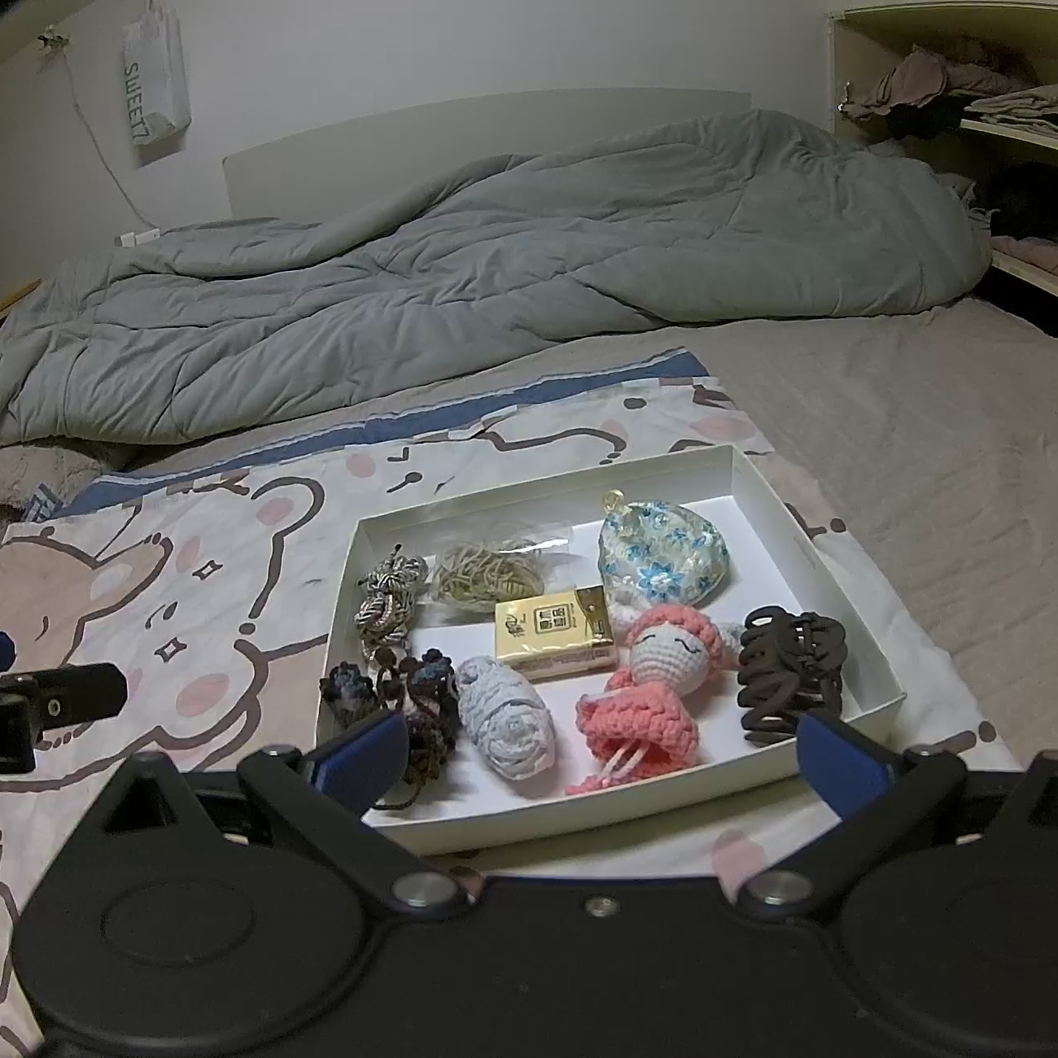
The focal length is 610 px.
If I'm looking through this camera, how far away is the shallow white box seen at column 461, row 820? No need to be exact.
0.26 m
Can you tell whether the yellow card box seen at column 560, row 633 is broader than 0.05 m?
yes
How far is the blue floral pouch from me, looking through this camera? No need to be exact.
0.43 m
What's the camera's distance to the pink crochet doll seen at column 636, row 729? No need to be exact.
0.30 m
